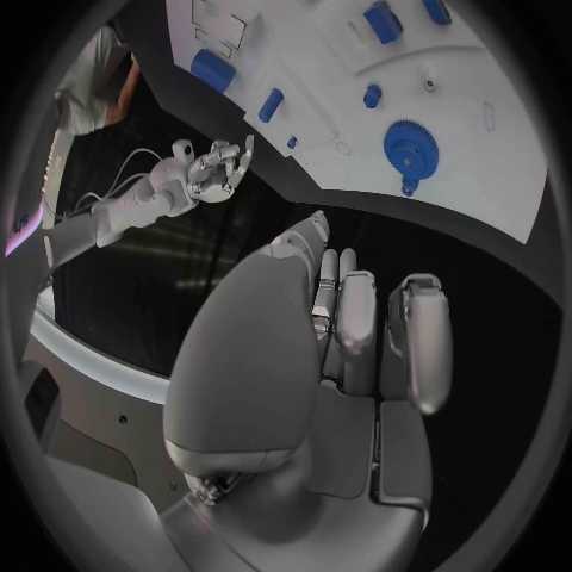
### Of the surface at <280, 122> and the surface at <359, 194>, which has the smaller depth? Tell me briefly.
Closer: the surface at <280, 122>

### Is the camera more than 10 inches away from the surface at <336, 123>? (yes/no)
no

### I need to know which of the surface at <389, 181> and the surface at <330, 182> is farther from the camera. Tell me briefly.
I think the surface at <330, 182>.

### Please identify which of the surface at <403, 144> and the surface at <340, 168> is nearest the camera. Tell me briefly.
The surface at <403, 144> is nearer.

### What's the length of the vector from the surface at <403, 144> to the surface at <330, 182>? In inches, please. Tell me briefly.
The distance is about 8.1 inches.

